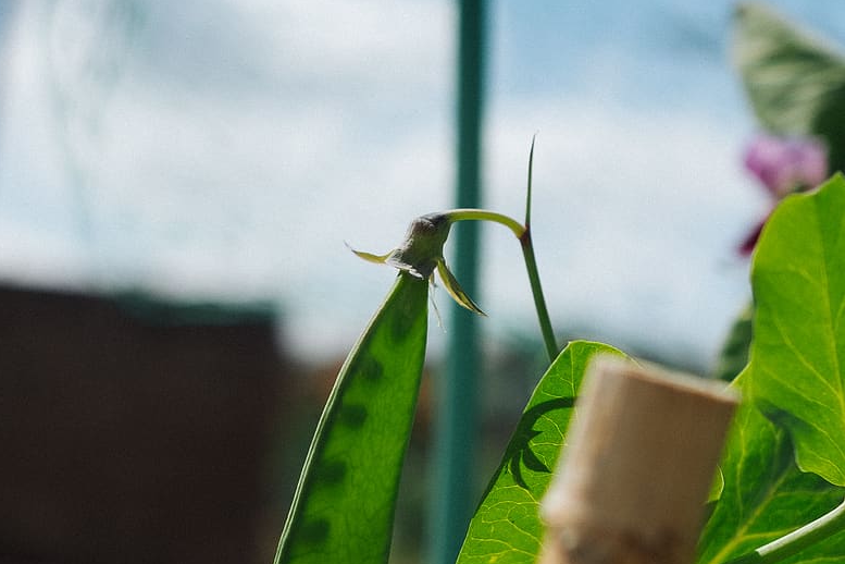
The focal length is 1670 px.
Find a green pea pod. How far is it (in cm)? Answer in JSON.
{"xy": [343, 529], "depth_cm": 20.2}
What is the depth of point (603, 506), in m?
0.148
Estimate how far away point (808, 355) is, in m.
0.201
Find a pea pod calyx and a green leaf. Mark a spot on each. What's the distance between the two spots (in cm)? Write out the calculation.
Pea pod calyx: at (425, 255), depth ≈ 19.1 cm
Green leaf: at (518, 506), depth ≈ 20.4 cm
Offset across the image ≈ 3.1 cm
Depth offset = 20.4 - 19.1 = 1.3 cm
Distance = √(offset across the image² + depth offset²) = √(3.1² + 1.3²) = 3.4 cm
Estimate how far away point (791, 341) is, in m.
0.201
